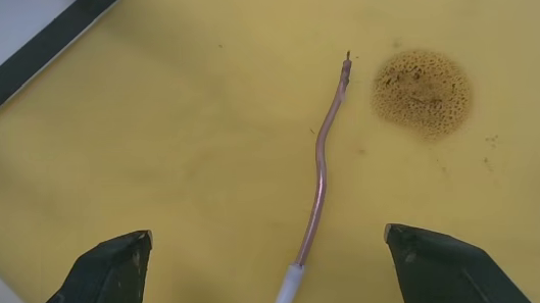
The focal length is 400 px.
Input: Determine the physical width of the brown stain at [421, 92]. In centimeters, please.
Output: 3.7
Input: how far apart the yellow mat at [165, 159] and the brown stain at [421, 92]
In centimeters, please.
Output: 10.2
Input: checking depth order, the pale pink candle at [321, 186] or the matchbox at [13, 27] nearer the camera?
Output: pale pink candle
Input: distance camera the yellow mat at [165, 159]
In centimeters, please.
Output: 15.0
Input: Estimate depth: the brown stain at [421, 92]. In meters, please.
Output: 0.154
